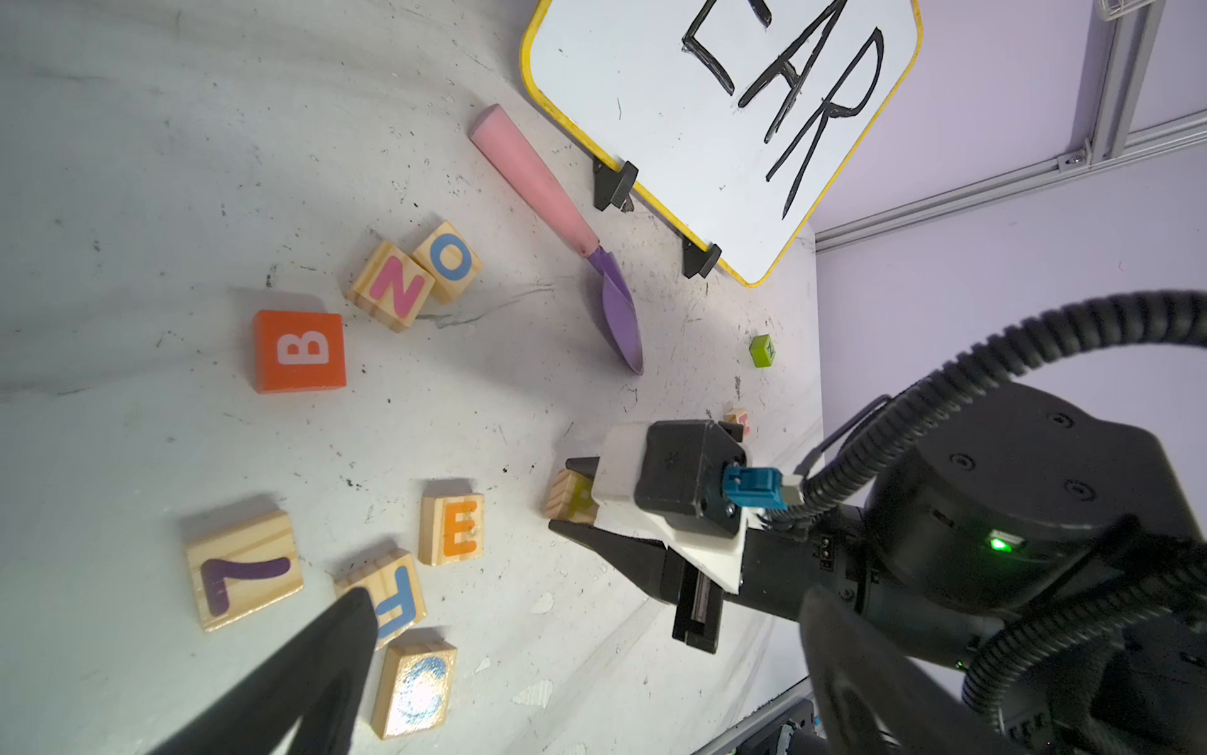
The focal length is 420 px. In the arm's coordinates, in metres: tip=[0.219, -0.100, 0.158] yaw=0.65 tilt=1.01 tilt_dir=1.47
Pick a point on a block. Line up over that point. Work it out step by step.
Block: at (245, 570)
Going straight down, the gripper lands at: (358, 539)
Offset right in the picture ≈ -0.043 m
Offset up in the picture ≈ -0.004 m
Picture right, in the arm's axes = (cos(yaw), sin(yaw)) = (cos(0.65), sin(0.65)) = (0.796, 0.605)
Picture up, in the arm's axes = (-sin(yaw), cos(yaw)) = (-0.605, 0.796)
Move = offset right · picture right + offset up · picture up = -0.043 · (0.796, 0.605) + (-0.004) · (-0.605, 0.796) = (-0.032, -0.029) m
New position = tip + move = (0.219, -0.100) + (-0.032, -0.029) = (0.187, -0.129) m
Distance to move = √((-0.032)² + (-0.029)²) = 0.043 m
Lined up already (within 0.02 m)? 0.043 ≥ 0.02, so no
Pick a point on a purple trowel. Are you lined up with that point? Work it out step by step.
Purple trowel: at (496, 134)
Going straight down, the gripper lands at: (358, 539)
Offset right in the picture ≈ 0.046 m
Offset up in the picture ≈ 0.211 m
Picture right, in the arm's axes = (cos(yaw), sin(yaw)) = (cos(0.65), sin(0.65)) = (0.796, 0.605)
Picture up, in the arm's axes = (-sin(yaw), cos(yaw)) = (-0.605, 0.796)
Move = offset right · picture right + offset up · picture up = 0.046 · (0.796, 0.605) + 0.211 · (-0.605, 0.796) = (-0.091, 0.196) m
New position = tip + move = (0.219, -0.100) + (-0.091, 0.196) = (0.128, 0.096) m
Distance to move = √((-0.091)² + 0.196²) = 0.216 m
Lined up (within 0.02 m)? 0.216 ≥ 0.02, so no
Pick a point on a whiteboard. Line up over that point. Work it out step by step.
Whiteboard: at (668, 82)
Going straight down, the gripper lands at: (358, 539)
Offset right in the picture ≈ 0.163 m
Offset up in the picture ≈ 0.295 m
Picture right, in the arm's axes = (cos(yaw), sin(yaw)) = (cos(0.65), sin(0.65)) = (0.796, 0.605)
Picture up, in the arm's axes = (-sin(yaw), cos(yaw)) = (-0.605, 0.796)
Move = offset right · picture right + offset up · picture up = 0.163 · (0.796, 0.605) + 0.295 · (-0.605, 0.796) = (-0.049, 0.333) m
New position = tip + move = (0.219, -0.100) + (-0.049, 0.333) = (0.170, 0.233) m
Distance to move = √((-0.049)² + 0.333²) = 0.337 m
Lined up already (within 0.02 m)? 0.337 ≥ 0.02, so no
